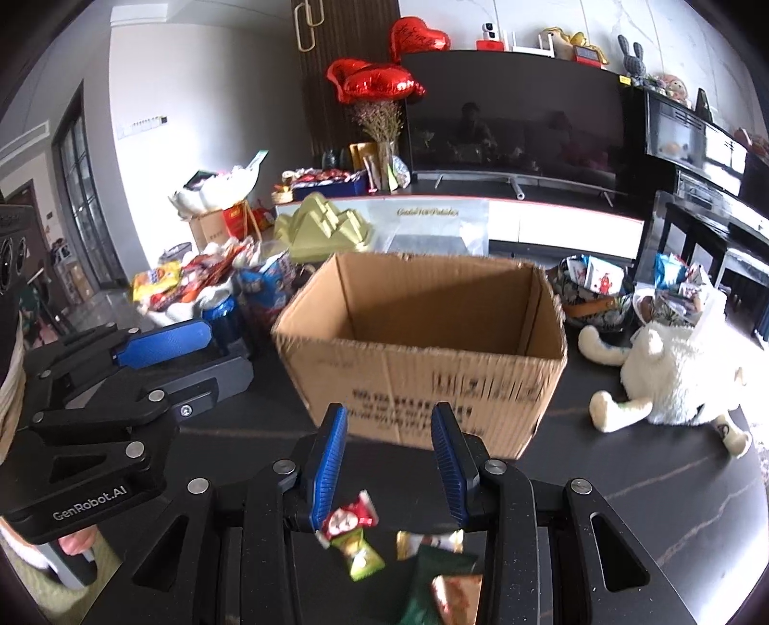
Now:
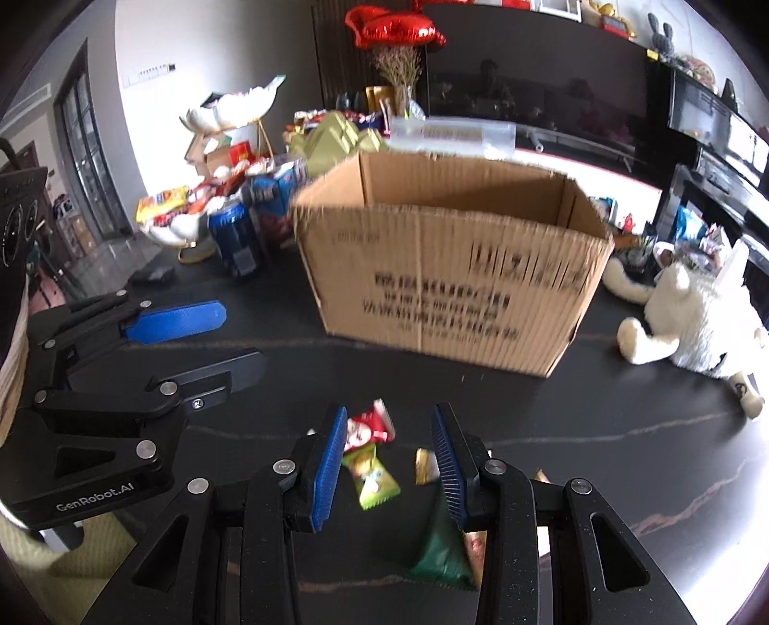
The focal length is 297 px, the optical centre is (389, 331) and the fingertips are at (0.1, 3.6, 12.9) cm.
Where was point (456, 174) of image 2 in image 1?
[428, 273]
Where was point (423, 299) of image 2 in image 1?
[396, 410]
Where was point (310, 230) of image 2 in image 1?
[292, 353]
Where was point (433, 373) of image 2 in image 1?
[412, 463]
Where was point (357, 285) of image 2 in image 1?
[338, 396]
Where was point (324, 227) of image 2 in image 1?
[303, 353]
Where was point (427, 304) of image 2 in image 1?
[400, 413]
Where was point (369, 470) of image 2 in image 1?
[357, 549]
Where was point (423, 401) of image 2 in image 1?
[402, 489]
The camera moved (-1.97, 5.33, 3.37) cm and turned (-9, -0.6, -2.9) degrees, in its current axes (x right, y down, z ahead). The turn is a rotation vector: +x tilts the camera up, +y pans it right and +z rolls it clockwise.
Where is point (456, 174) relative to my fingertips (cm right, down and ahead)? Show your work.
Same point in image 1: (428, 273)
Lens distortion: too large to triangulate
Depth ≈ 27.4 cm
Right of the camera ≈ 7.1 cm
Down from the camera ≈ -16.5 cm
From the fingertips = (right, down, depth) − fingertips = (7.1, -16.5, 27.4) − (0.1, 3.6, 12.9) = (7.0, -20.1, 14.5) cm
Would closing now pinch that exact spot? no
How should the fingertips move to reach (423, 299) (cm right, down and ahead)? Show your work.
Same point in image 1: (396, 410)
Lens distortion: small
Corrected for the turn = (396, 410) rotated by (9, 0.6, 2.9) degrees = (396, 362)
Parallax in y = 362 − 299 = 63 px
Pixels from centre = 362 − 331 = 31 px
Depth = (focal length × move down − pixels from centre × move ahead) ÷ parallax = (297 × 5.33 − 31 × 3.37) ÷ 63 = (1583.01 − 104.47) ÷ 63 = 1478.54 ÷ 63 = 23.5 cm
Right of the camera = (x − centre x) × depth ÷ focal length = (423 − 389) × 23.5 ÷ 297 = 2.7 cm
Down from the camera = (y − centre y) × depth ÷ focal length = (299 − 331) × 23.5 ÷ 297 = -2.5 cm
From the fingertips = (right, down, depth) − fingertips = (2.7, -2.5, 23.5) − (0.1, 3.6, 12.9) = (2.6, -6.1, 10.6) cm
Would closing now pinch that exact spot? no
